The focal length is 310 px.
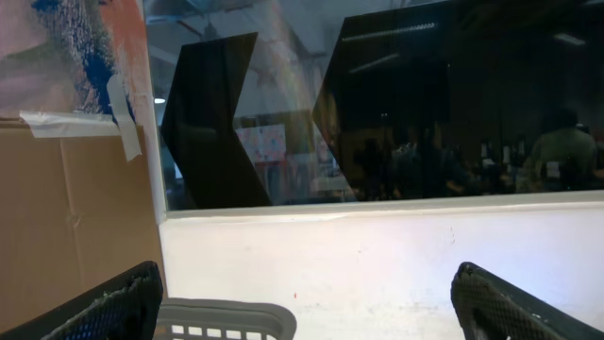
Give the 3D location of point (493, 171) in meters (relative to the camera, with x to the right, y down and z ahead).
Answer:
(0.404, 0.003, 0.650)

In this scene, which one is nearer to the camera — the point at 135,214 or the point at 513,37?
the point at 513,37

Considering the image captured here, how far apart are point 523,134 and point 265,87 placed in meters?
0.570

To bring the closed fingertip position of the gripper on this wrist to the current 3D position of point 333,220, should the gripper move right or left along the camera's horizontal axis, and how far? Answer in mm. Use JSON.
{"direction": "right", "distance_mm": 67}

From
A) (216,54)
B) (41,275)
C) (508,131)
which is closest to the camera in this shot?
(41,275)

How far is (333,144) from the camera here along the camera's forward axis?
2.338 feet

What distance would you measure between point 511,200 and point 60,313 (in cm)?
74.6

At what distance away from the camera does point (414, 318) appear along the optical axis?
26.36 inches

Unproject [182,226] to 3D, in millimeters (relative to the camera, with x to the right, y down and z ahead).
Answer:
(-303, 140, 763)

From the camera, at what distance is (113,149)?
65.3 centimetres

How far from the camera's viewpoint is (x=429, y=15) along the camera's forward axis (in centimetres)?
64.2

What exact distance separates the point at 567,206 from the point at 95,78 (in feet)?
3.228

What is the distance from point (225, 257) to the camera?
2.452 feet

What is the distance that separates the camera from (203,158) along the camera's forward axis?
78.1 centimetres

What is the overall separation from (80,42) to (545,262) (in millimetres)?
1028

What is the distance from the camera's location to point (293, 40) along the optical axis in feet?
2.309

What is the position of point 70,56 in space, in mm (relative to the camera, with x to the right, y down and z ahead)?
(-447, -218, 579)

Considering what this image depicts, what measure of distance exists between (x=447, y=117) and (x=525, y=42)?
0.670 feet

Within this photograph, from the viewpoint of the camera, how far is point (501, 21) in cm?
61.7

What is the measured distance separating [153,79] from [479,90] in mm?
775

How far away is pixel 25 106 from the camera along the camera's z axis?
0.495 m

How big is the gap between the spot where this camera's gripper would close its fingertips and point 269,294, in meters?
0.695

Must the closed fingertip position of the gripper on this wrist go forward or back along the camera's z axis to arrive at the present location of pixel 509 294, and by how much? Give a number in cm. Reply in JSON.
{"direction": "back", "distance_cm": 2.3}

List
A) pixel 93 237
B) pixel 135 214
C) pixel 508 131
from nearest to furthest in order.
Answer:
1. pixel 93 237
2. pixel 508 131
3. pixel 135 214

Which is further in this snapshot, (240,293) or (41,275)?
(240,293)

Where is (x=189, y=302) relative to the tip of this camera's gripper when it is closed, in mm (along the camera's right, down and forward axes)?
(-185, 181, 399)

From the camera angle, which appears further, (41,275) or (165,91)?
(165,91)
